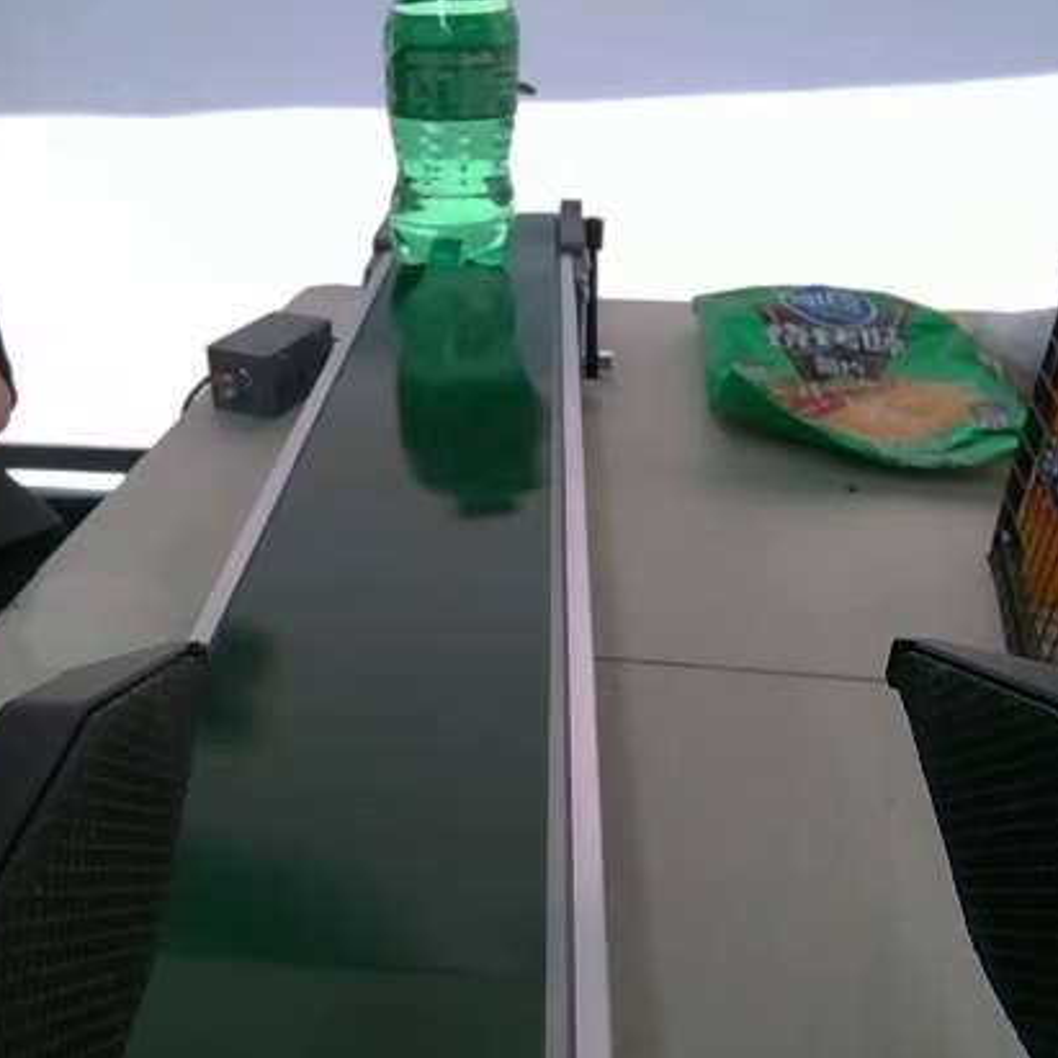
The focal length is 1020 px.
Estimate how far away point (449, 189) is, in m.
0.504
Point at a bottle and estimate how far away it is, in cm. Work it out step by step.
Position in the image: (454, 109)
Opposite edges: (386, 112), (515, 108)
Apparent span = sqrt((515 - 386)^2 + (112 - 108)^2) = 129 px
True span: about 6.3 cm
Distance from the camera = focal length * true span / apparent span = 1020 * 6.3 / 129 = 49.8 cm
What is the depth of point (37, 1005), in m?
0.064
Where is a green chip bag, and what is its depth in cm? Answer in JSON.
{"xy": [866, 371], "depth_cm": 49.2}
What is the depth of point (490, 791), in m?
0.203
